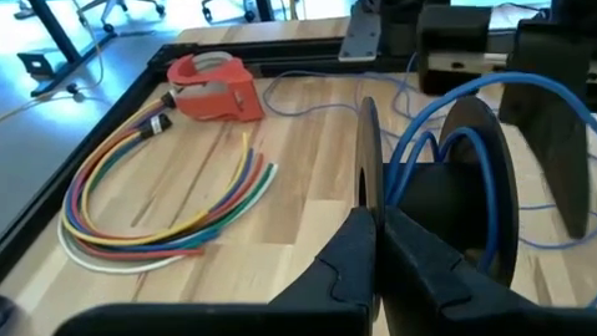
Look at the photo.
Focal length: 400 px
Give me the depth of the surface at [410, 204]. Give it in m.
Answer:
0.133
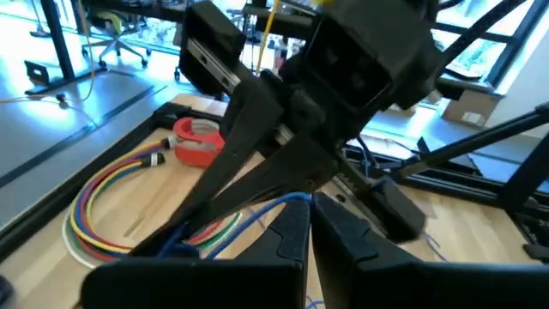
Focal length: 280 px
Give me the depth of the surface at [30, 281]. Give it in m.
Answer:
0.309
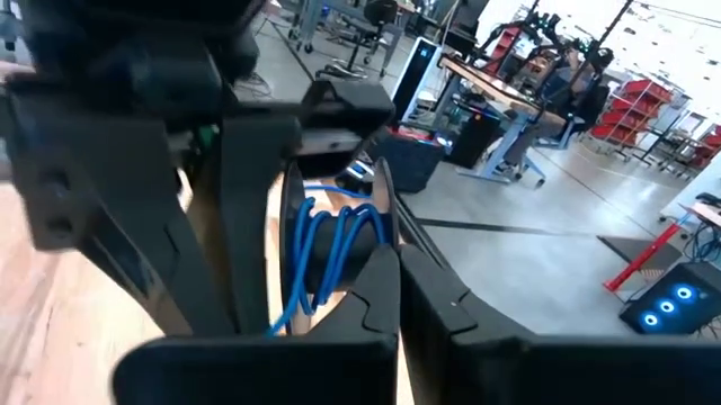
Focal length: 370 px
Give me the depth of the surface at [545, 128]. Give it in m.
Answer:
3.217
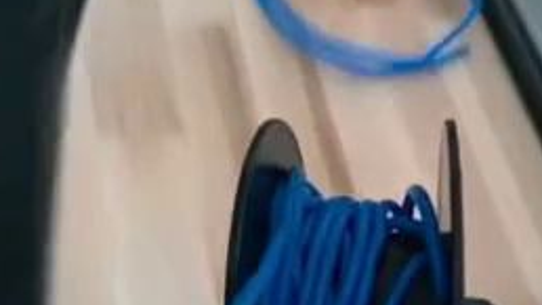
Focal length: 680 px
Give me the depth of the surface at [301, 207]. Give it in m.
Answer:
0.125
